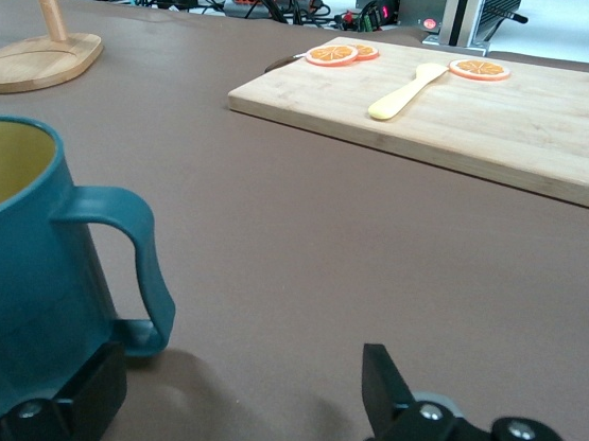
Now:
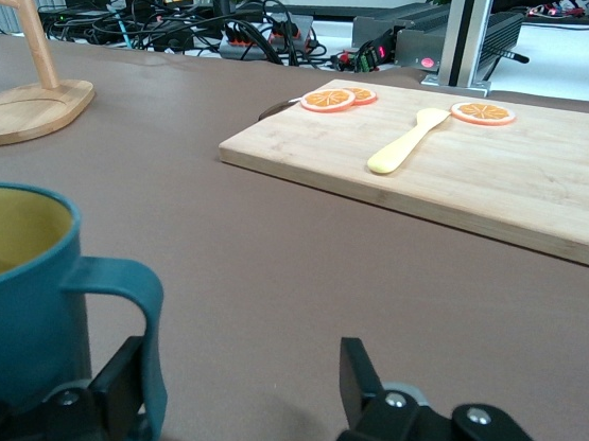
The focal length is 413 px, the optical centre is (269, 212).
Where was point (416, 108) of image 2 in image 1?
[416, 64]
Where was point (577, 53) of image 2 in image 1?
[579, 18]
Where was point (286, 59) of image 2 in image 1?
[290, 18]
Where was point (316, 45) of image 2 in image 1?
[320, 5]
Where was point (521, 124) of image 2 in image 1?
[515, 80]
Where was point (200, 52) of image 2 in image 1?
[204, 10]
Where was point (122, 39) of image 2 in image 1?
out of view
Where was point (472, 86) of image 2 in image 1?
[472, 46]
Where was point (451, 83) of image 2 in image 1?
[451, 43]
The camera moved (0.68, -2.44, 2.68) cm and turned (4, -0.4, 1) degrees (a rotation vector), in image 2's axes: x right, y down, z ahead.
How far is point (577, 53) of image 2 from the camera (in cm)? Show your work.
Match in image 1: (579, 18)
Lens distortion: small
With the camera's turn undone = (579, 18) rotated by (-4, 0.4, -1) degrees = (571, 46)
Parallax in y = 46 - 53 = -7 px, too small to triangulate
Depth ≈ 69.6 cm
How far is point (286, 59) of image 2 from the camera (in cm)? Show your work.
Match in image 1: (290, 18)
Lens distortion: small
With the camera's turn undone = (290, 18) rotated by (-4, 0.4, -1) degrees = (289, 52)
Parallax in y = 52 - 59 = -7 px, too small to triangulate
Depth ≈ 70.8 cm
